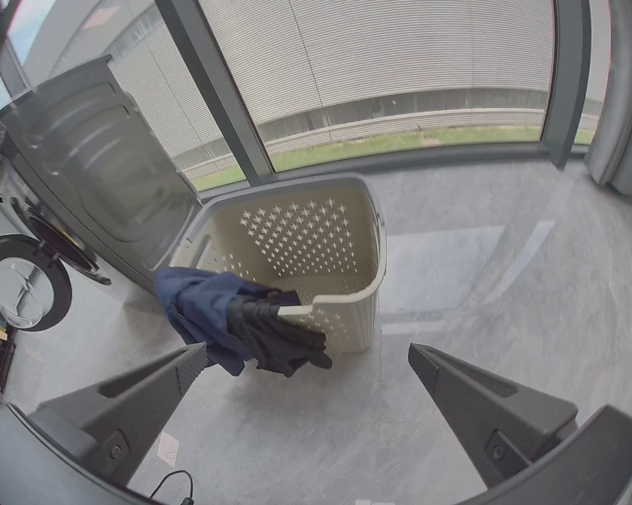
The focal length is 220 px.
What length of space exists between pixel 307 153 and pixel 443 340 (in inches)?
36.65

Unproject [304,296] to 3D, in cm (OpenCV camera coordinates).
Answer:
(-3.5, 13.4, 65.6)

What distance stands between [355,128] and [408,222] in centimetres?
48.5

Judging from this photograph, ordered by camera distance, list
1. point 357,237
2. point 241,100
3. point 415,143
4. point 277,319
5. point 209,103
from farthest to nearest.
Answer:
point 415,143, point 241,100, point 209,103, point 357,237, point 277,319

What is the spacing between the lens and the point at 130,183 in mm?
459

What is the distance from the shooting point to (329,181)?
39.6 centimetres

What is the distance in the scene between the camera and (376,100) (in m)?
0.760

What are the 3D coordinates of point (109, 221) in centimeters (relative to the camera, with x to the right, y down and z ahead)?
(-51.9, -7.0, 40.5)

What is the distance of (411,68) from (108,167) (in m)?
1.062

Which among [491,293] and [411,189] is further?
[411,189]

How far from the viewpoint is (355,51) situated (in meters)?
0.603

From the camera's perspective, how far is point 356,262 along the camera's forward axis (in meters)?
0.587

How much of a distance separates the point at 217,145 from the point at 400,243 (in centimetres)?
95.7

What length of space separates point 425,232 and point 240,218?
0.578m

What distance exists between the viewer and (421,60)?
597 millimetres

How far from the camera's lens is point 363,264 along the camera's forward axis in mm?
578

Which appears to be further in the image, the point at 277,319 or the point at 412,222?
the point at 412,222

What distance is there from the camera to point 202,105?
773 mm

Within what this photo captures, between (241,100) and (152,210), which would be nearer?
(152,210)

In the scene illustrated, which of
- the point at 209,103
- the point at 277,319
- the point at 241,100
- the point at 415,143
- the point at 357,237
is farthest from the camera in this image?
the point at 415,143

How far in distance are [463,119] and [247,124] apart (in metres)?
0.971

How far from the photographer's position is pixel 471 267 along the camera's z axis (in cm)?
56.6

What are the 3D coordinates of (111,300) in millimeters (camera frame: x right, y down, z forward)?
(-1109, 288, 891)
